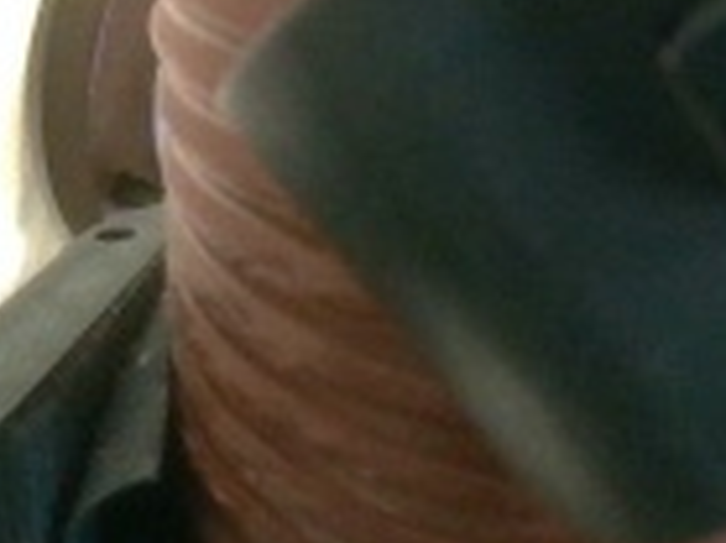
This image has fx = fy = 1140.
Q: What depth would a depth sensor at the camera report for the spot at pixel (221, 519)?
A: 7.3 cm
Q: The spot at pixel (60, 44) or the spot at pixel (206, 305): which one is farther away from the camera?
A: the spot at pixel (60, 44)
Q: What's the depth of the spot at pixel (321, 368) in this frame?
A: 6.3 cm
Q: Is the spot at pixel (122, 242) nearer the camera than the spot at pixel (39, 482), or is it the reverse?
A: the spot at pixel (39, 482)
Q: Depth to the spot at pixel (7, 482), please.
A: 6.9 cm
Q: Estimate the real-world distance between the spot at pixel (221, 519) and the spot at pixel (60, 44).
A: 17.6 cm
Q: What distance is there between the spot at pixel (7, 482) and the spot at pixel (206, 305)?
A: 1.4 cm
